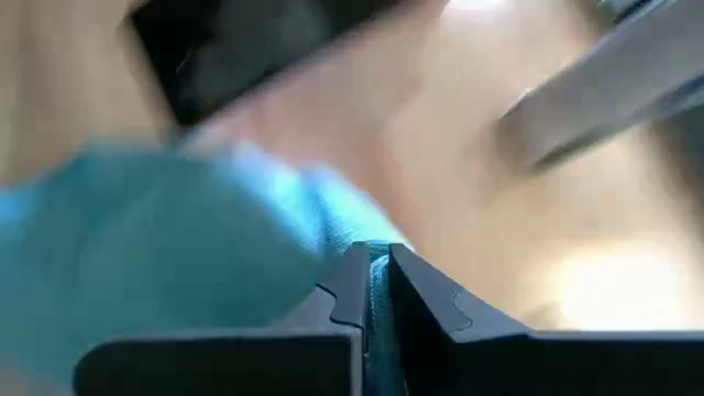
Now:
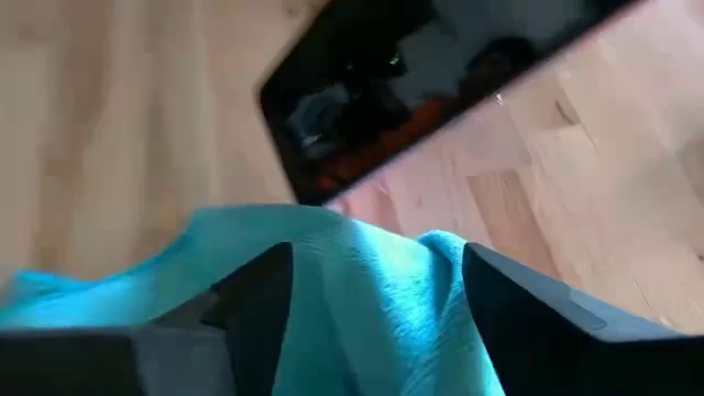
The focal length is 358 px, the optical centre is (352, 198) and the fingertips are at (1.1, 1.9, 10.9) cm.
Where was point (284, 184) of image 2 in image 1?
[164, 114]
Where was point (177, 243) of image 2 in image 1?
[66, 171]
